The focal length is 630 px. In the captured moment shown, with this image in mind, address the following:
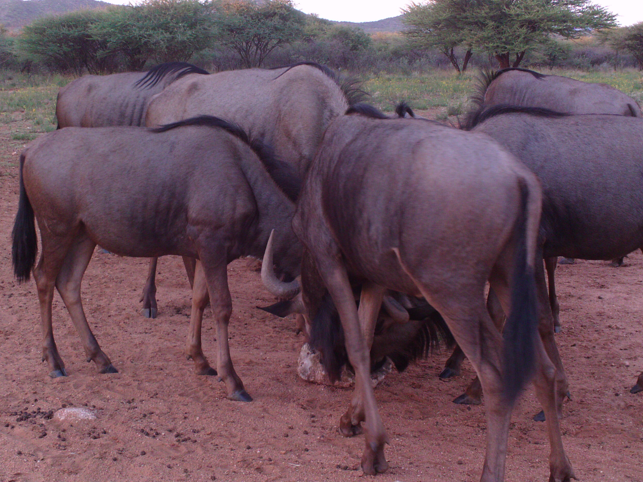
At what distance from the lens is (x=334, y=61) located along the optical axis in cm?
3715

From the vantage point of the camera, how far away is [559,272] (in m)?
6.95

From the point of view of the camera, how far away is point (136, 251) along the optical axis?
14.1 feet

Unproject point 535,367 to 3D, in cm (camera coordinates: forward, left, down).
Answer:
(290, -95, 56)

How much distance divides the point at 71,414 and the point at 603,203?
11.0ft

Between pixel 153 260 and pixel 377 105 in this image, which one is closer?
pixel 153 260

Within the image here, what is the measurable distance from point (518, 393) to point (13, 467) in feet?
8.18

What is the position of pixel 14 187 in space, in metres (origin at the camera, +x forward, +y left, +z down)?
(8.94, 4.47, -0.77)

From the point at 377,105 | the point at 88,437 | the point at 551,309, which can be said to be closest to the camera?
the point at 88,437

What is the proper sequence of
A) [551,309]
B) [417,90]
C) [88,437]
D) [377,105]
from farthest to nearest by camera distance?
[417,90] → [377,105] → [551,309] → [88,437]

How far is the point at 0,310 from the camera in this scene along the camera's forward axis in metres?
5.27

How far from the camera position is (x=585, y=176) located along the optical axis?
376cm

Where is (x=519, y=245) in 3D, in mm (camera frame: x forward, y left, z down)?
(2794, -855, 19)

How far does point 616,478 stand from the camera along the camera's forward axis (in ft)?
10.7

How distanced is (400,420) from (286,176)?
173 centimetres

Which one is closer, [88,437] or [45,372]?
[88,437]

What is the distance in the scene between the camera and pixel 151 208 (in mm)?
4143

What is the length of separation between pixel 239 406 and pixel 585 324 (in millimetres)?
3127

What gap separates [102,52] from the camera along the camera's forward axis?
3029 cm

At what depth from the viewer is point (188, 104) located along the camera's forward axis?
674 cm

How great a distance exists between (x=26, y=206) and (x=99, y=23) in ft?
91.3

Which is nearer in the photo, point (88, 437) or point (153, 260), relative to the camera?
point (88, 437)

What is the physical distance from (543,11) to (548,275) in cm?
2752
